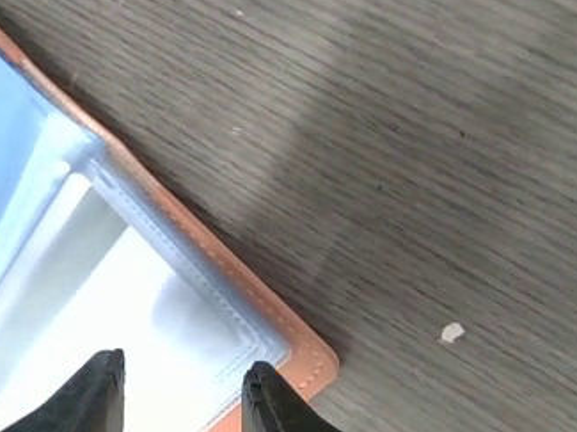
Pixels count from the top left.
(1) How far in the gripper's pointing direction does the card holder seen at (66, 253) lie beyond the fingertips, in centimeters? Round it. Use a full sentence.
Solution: For the fingertips to be even with the card holder seen at (66, 253), the arm must advance 4 cm.
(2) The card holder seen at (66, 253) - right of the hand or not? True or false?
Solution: false
